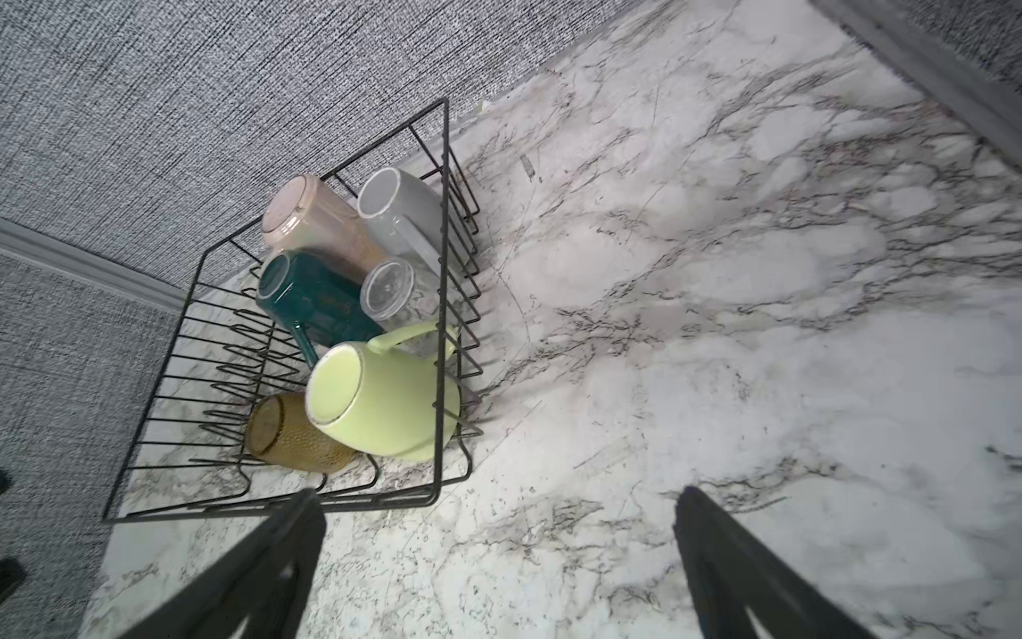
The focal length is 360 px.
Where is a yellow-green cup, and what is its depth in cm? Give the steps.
Pixel: (381, 403)
Edge pixels: (307, 387), (436, 391)
Size in pixels = √((436 - 307)² + (391 - 387)²) = 129 px
Actual size ≈ 9.5 cm
Depth = focal length × actual size / size in pixels = 360 × 9.5 / 129 = 26.5 cm
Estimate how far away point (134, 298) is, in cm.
77.4
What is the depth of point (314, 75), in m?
0.511
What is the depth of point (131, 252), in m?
0.726
